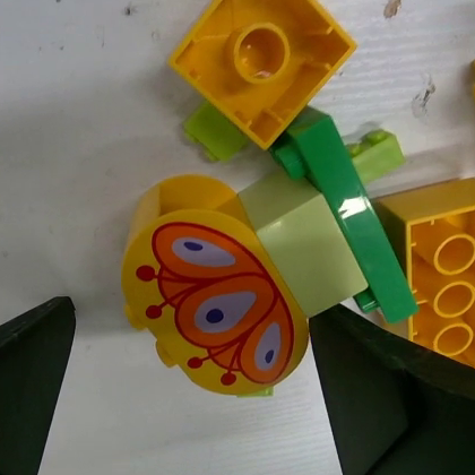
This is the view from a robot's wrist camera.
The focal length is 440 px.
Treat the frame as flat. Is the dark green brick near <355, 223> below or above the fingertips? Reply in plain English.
The dark green brick near <355, 223> appears above the fingertips in the frame.
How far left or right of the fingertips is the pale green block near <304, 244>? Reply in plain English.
For the pale green block near <304, 244>: 3.1 cm to the right.
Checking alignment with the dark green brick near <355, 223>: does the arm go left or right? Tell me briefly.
Going by the photo, right.
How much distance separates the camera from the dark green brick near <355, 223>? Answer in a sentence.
I'd say 11.2 cm.
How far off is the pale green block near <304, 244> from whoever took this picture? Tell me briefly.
11.3 cm.
